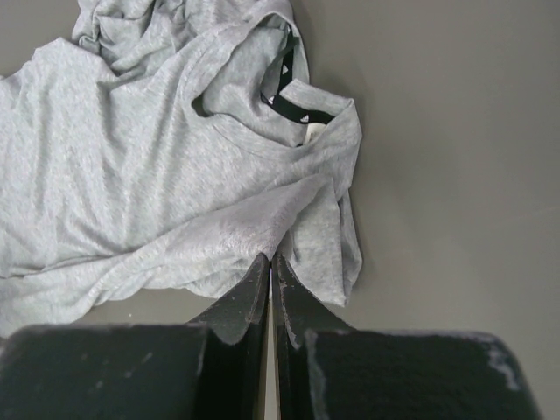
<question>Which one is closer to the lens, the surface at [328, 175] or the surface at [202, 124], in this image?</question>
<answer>I'd say the surface at [328, 175].</answer>
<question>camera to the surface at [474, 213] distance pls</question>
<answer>Roughly 9.1 inches from the viewpoint.</answer>
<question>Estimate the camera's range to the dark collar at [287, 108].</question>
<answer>10.4 inches.</answer>
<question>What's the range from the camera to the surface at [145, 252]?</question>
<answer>13.9 inches, roughly.</answer>
